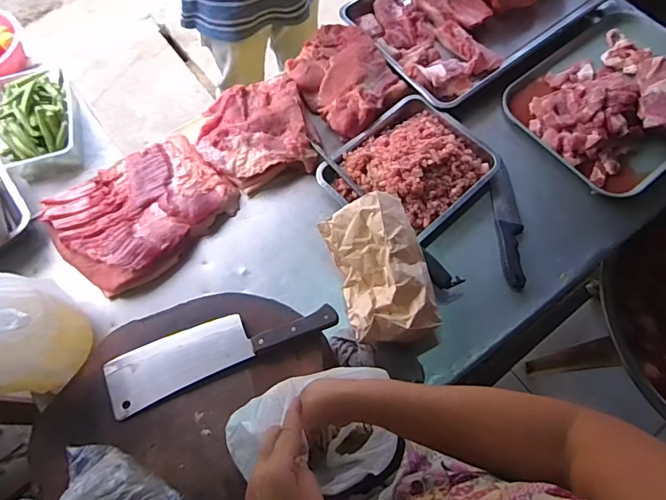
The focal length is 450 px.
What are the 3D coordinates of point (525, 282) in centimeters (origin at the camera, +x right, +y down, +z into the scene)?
(35.4, 5.9, 80.8)

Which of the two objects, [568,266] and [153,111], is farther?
[153,111]

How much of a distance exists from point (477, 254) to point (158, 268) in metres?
0.61

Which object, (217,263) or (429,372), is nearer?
(429,372)

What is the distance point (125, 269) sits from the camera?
0.84 meters

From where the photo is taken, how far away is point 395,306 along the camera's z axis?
724mm

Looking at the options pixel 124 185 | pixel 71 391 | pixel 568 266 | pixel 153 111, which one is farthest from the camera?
pixel 153 111

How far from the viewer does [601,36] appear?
102.1 cm

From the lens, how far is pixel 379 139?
91.5cm

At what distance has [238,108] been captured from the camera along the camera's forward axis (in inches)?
36.71

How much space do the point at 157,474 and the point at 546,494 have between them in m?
0.55

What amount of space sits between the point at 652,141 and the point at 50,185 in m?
1.27

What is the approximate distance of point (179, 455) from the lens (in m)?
0.66

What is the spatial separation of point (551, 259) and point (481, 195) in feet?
0.59

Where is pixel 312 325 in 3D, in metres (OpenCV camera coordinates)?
(-0.031, 0.119, 0.707)

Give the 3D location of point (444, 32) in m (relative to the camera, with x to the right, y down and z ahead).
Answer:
(0.260, -0.503, 1.024)

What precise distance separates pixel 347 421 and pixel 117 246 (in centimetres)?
58.8

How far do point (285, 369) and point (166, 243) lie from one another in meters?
0.35

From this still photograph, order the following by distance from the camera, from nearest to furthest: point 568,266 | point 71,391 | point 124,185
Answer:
point 71,391, point 568,266, point 124,185

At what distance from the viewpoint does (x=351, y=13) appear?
1.05 m

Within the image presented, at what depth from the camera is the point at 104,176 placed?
3.018 feet

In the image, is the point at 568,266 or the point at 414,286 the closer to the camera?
the point at 414,286

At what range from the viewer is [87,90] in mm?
2079
